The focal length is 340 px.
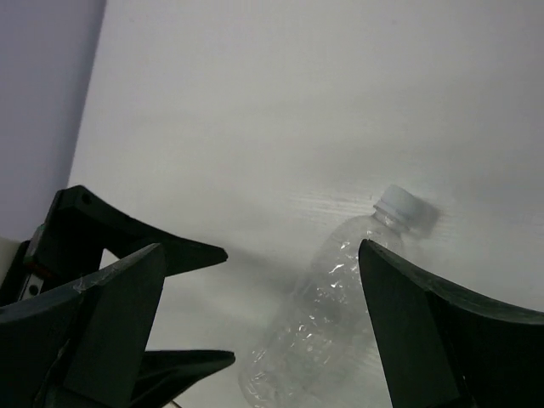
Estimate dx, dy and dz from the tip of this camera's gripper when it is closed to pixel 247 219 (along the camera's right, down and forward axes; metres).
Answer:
(-0.025, -0.004, 0.247)

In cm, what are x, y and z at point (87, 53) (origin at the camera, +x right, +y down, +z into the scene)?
(-39.9, -32.8, 71.4)

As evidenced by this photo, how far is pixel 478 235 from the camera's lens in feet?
0.83

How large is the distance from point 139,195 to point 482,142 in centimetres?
47.5

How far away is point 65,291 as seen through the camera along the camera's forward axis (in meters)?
0.09

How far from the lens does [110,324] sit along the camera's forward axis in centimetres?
10.0

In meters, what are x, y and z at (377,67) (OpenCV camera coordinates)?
(0.101, -0.135, 0.325)

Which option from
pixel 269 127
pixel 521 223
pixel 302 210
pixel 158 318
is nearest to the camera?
pixel 521 223

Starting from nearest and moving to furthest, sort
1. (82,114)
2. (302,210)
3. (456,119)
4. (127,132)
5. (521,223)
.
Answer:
(521,223)
(456,119)
(302,210)
(127,132)
(82,114)

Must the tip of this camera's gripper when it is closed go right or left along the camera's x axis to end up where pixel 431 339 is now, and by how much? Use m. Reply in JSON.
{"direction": "right", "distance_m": 0.044}

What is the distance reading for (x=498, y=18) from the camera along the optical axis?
0.27 m

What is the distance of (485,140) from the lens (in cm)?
25.9

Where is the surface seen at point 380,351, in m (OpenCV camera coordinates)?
(0.039, 0.054, 0.123)

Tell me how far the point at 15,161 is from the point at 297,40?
592 millimetres

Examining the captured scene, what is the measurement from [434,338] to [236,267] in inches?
12.88

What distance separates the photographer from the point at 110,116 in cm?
65.5

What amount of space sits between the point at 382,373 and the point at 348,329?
4.4cm

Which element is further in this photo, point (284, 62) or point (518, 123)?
point (284, 62)

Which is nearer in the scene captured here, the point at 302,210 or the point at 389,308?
the point at 389,308

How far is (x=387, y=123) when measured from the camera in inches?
12.23

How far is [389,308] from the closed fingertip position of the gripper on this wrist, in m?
0.06

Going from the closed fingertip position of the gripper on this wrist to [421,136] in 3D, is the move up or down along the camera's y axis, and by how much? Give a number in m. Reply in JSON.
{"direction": "up", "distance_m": 0.080}

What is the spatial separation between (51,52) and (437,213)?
30.09 inches

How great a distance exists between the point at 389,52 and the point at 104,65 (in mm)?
632

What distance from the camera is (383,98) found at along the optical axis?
316 millimetres

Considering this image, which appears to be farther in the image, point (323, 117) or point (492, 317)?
point (323, 117)

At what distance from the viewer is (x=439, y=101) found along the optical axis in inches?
11.23
